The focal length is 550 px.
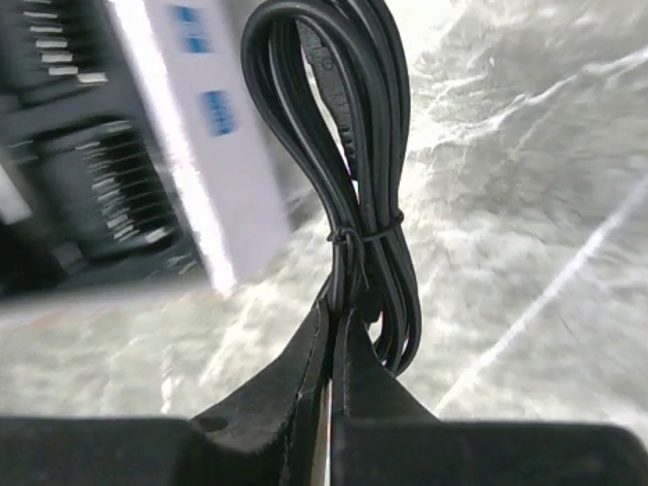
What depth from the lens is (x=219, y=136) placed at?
197 mm

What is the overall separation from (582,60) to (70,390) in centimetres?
31.9

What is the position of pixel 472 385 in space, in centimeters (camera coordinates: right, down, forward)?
(6.8, 6.5, 24.6)

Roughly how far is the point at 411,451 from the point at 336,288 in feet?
0.33

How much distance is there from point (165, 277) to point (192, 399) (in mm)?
121

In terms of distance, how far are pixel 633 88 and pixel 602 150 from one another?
0.076 ft

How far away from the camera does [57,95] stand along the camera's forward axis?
19.7 cm

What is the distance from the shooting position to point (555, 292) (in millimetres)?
218

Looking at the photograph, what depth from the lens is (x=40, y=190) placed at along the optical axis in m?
0.22

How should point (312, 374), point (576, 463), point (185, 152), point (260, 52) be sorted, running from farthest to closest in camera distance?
point (185, 152)
point (260, 52)
point (312, 374)
point (576, 463)

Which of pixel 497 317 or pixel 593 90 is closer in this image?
pixel 593 90

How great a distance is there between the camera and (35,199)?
224 millimetres

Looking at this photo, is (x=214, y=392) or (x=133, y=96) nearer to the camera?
(x=133, y=96)

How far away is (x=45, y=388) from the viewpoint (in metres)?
0.34

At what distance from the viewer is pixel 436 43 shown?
19.9 cm

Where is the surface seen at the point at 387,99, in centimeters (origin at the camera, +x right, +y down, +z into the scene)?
(1.4, -3.2, 12.0)

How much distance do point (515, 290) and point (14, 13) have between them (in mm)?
213

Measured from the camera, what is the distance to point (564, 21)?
0.604 ft

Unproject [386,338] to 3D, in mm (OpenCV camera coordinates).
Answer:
(17, 25, 143)

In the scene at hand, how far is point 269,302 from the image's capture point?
0.863 ft

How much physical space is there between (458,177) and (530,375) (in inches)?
3.75

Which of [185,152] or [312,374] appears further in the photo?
[185,152]

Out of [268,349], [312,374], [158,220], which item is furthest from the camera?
[268,349]
